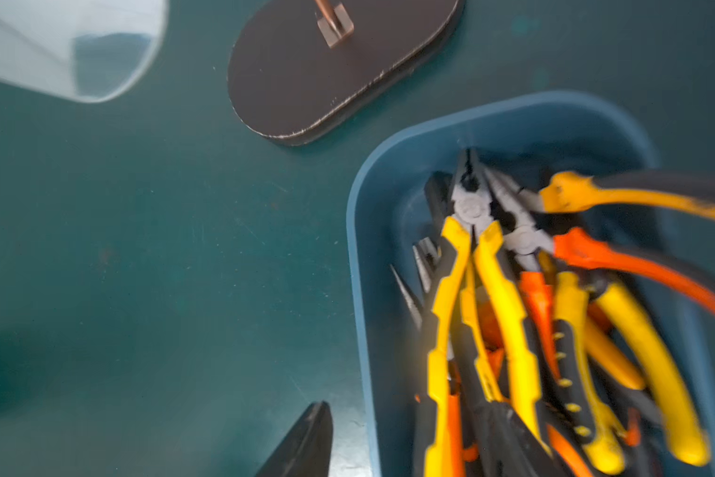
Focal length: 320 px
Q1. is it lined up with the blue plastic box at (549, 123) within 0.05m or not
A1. no

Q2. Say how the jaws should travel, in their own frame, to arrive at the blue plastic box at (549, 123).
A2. 0.081m right, 0.064m up and 0.134m forward

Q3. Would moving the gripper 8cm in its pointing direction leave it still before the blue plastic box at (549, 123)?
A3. yes

